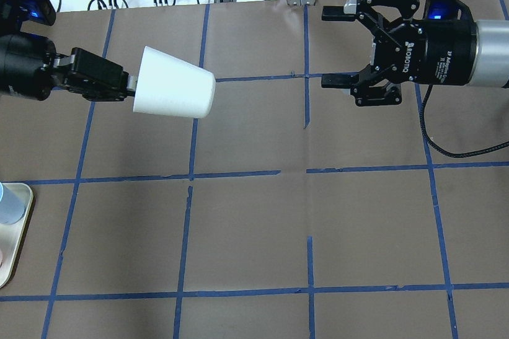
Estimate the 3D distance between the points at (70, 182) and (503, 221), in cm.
87.1
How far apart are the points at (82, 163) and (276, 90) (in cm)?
44.4
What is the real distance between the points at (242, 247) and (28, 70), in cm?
47.3
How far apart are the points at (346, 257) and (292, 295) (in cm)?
12.1
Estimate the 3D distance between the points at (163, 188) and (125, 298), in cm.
22.5
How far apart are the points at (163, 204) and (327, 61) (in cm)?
48.2
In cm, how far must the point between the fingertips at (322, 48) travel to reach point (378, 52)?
6.8
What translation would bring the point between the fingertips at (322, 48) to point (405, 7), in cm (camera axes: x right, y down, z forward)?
8.5, -2.6, -6.2
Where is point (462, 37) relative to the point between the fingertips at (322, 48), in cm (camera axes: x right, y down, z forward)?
15.0, 0.4, -5.3
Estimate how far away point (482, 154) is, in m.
0.863
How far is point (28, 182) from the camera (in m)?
0.905
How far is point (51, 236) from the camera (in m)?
0.860
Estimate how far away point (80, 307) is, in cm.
79.7
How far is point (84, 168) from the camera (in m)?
0.913
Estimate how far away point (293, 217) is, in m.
0.845
